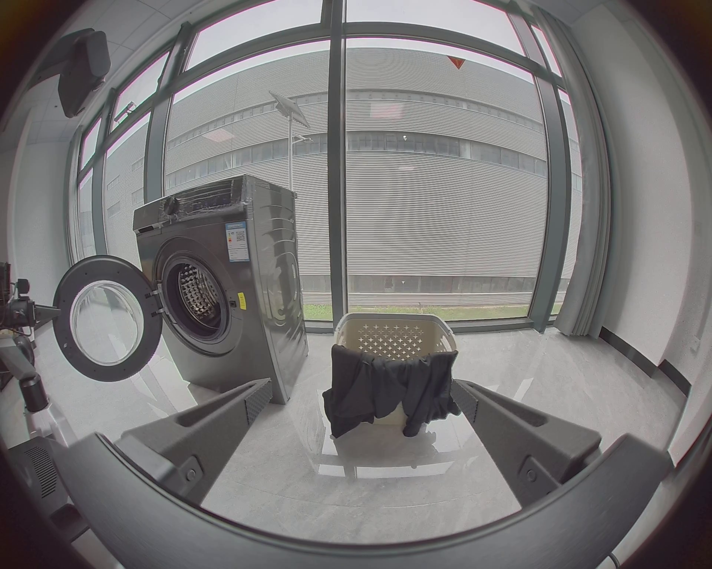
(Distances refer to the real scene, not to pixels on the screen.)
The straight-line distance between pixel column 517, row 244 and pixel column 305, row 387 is 1.53 meters.
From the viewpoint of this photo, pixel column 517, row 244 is 1.06 meters away.
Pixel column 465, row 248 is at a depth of 1.09 meters.
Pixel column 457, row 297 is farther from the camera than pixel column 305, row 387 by 0.40 meters.
